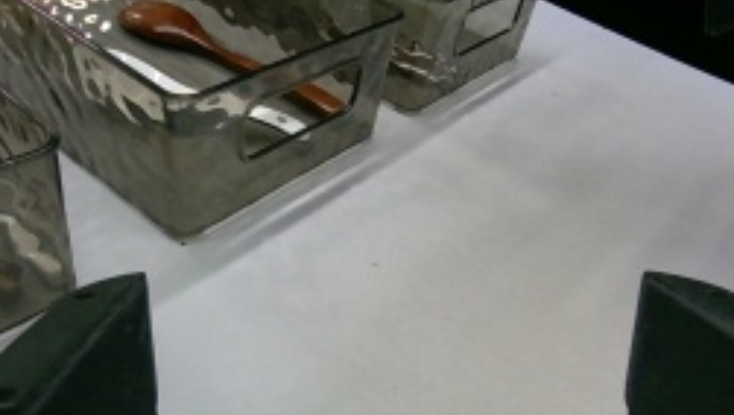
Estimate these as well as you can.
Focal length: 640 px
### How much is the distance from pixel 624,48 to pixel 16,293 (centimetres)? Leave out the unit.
51.7

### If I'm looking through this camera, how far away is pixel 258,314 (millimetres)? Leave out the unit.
267

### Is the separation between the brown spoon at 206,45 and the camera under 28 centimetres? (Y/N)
N

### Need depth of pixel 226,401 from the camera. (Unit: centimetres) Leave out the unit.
23.1

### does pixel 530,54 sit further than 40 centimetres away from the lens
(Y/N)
Y

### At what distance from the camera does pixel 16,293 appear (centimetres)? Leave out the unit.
22.8

